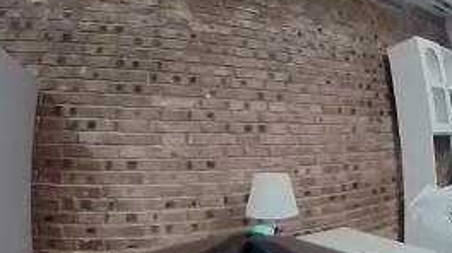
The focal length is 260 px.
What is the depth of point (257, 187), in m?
0.992
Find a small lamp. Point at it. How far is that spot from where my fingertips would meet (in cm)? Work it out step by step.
Where the fingertips would meet: at (260, 230), depth ≈ 11.0 cm
Small lamp: at (269, 195), depth ≈ 94.9 cm
Ahead = object depth - fingertip depth = 94.9 - 11.0 = 83.9 cm
Right of the fingertips ≈ 9.6 cm
Down from the fingertips ≈ 26.3 cm
Total distance = sqrt(ahead^2 + right^2 + down^2) = sqrt(83.9^2 + 9.6^2 + 26.3^2) = 88.4 cm
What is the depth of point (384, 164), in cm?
160.0
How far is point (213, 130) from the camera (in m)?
1.218
